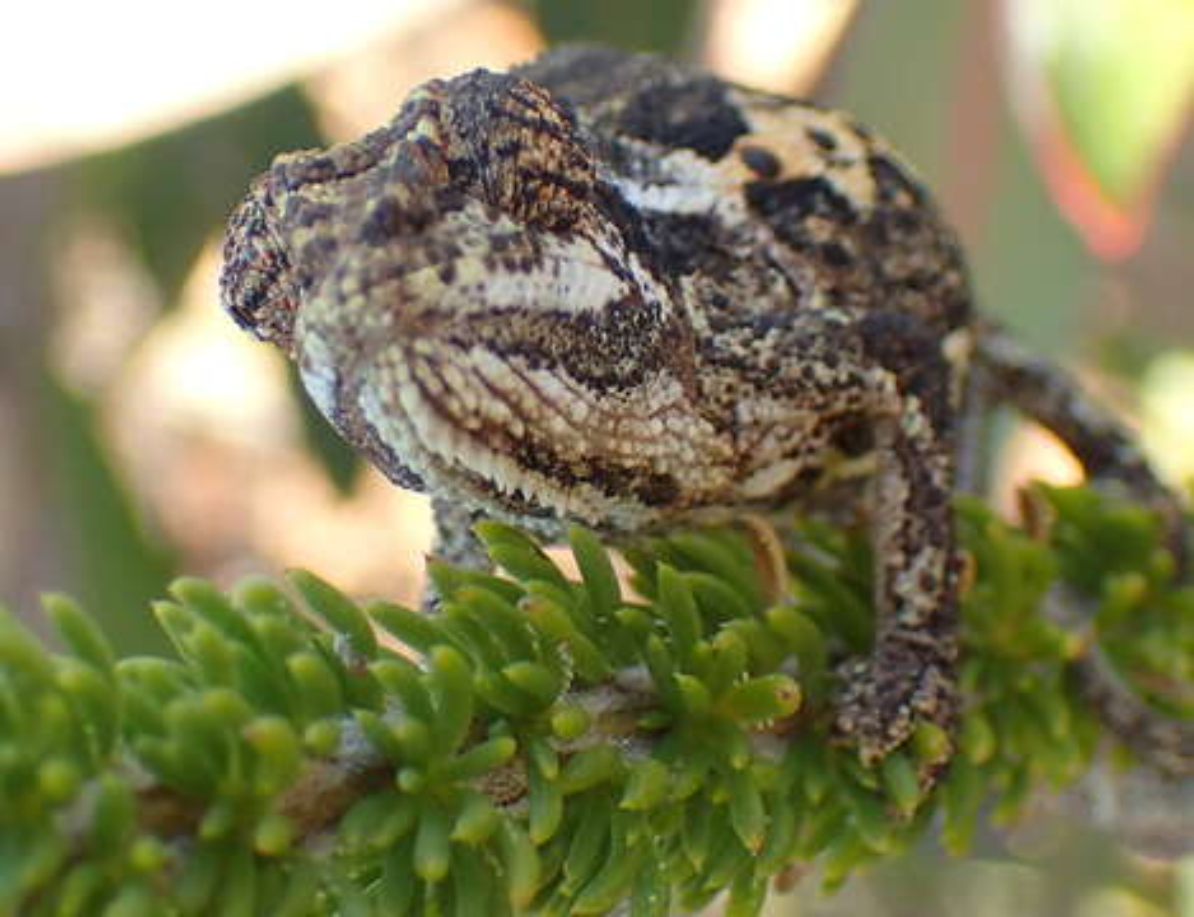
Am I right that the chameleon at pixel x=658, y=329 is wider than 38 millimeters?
no
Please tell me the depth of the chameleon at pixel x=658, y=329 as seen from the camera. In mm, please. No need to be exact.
106 millimeters
